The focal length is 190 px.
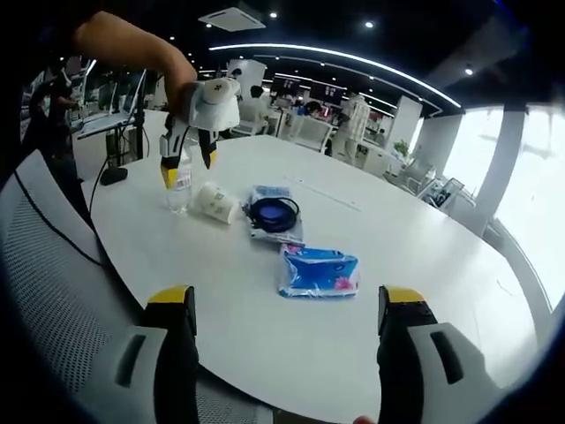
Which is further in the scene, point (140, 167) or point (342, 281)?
point (140, 167)

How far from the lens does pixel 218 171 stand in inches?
22.27

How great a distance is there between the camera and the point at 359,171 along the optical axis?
1.036 m

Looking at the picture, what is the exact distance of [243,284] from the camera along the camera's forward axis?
25.6 centimetres

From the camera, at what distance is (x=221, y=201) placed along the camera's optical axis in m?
0.338

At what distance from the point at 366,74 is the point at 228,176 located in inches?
215.95

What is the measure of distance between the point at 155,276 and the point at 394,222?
673 mm

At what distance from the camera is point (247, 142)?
957 millimetres

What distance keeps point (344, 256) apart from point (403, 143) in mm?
3746

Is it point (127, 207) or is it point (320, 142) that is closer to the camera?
point (127, 207)

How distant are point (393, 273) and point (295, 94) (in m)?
3.664

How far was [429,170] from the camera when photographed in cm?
214.3

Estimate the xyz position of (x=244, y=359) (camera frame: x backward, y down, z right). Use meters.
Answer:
(-0.161, 0.177, -0.048)

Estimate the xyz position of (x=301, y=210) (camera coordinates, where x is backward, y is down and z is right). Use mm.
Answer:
(-483, 7, 40)

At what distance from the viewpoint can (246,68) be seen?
4.733 m

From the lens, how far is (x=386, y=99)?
4579mm

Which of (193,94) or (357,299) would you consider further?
(357,299)
